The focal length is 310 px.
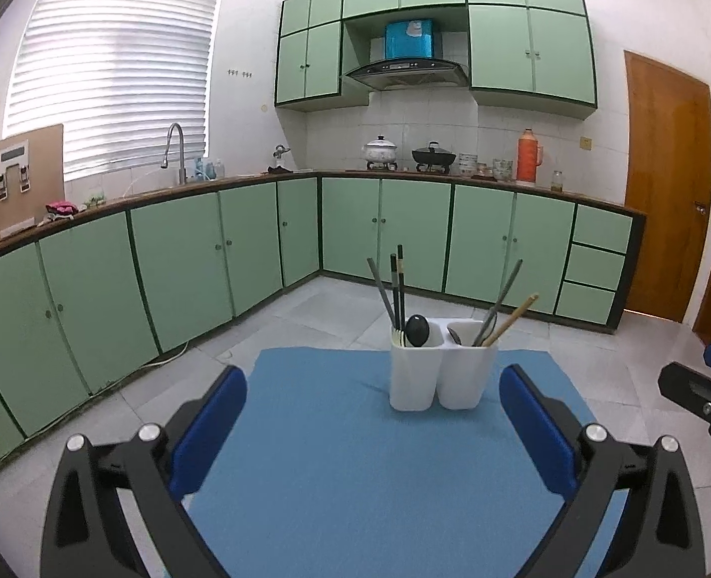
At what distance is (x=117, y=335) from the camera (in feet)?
3.45

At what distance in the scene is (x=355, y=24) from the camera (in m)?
1.72

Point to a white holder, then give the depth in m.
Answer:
(440,375), 0.412 m

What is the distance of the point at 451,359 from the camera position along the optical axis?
1.284 feet

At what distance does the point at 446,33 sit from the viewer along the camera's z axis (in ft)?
5.68

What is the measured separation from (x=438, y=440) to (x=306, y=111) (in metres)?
2.89

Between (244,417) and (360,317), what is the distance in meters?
1.39

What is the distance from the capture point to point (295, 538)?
0.814 feet

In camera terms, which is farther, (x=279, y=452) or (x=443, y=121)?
(x=443, y=121)

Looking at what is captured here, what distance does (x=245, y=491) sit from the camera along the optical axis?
30.1cm

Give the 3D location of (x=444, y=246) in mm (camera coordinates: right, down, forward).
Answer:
(554, -266, 1856)

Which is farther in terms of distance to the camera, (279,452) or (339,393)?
(339,393)

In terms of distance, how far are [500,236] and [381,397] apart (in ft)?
4.96

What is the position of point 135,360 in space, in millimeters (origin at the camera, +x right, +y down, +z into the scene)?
(-1036, 334, 1147)

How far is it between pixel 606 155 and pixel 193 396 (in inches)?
113.59

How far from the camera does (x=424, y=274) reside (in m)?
1.99

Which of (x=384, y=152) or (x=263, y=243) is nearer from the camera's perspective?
(x=263, y=243)

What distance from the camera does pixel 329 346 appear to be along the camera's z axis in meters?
1.52
